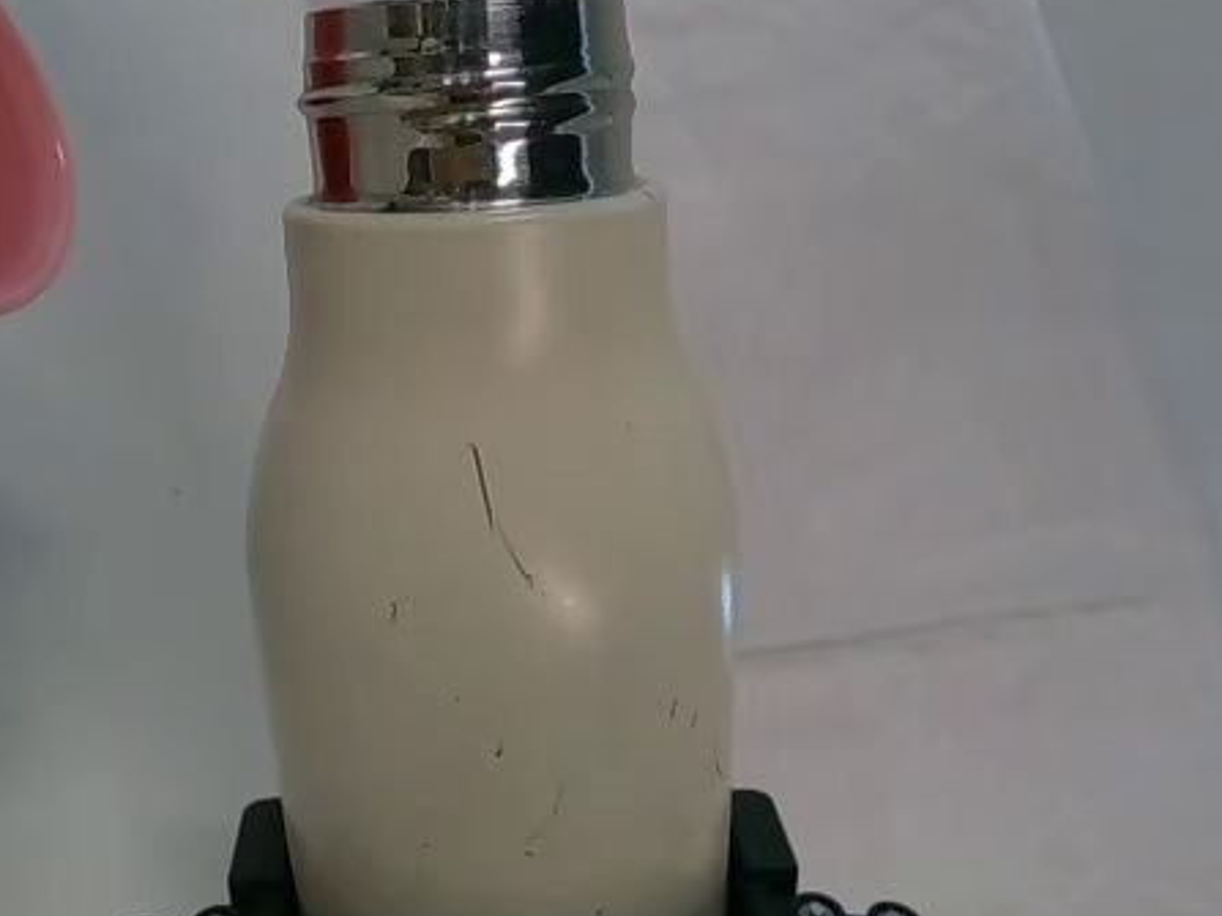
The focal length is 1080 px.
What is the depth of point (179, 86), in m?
0.388
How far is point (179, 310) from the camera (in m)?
0.344
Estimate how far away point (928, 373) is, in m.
0.487
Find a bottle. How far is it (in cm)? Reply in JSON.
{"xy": [493, 526], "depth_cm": 12.3}
